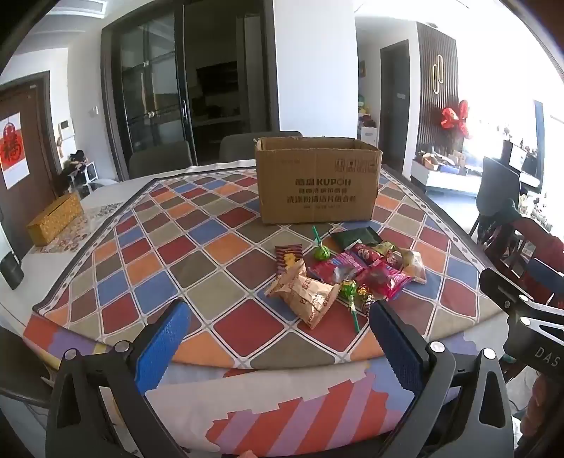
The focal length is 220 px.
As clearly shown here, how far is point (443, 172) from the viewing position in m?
1.86

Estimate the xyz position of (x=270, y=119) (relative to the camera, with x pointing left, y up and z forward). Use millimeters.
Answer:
(66, 875, 1411)

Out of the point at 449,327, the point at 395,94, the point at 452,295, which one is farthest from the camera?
the point at 395,94

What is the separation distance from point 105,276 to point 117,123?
75.30 inches

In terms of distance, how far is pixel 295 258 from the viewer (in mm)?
332

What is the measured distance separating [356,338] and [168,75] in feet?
6.61

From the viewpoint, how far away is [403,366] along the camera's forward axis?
64 millimetres

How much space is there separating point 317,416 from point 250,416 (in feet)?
0.21

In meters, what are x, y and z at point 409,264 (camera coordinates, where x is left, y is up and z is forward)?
(-0.194, -0.037, 0.279)

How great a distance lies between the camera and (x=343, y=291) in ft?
0.87

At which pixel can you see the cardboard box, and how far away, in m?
[317,180], 0.368 m

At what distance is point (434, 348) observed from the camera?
0.190 ft

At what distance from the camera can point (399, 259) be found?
1.012 feet

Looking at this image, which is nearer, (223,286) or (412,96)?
(223,286)

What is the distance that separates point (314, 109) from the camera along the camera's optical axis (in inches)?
52.92

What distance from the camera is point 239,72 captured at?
1.36 metres

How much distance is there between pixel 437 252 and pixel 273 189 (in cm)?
33.4

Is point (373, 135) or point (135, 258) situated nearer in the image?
point (135, 258)
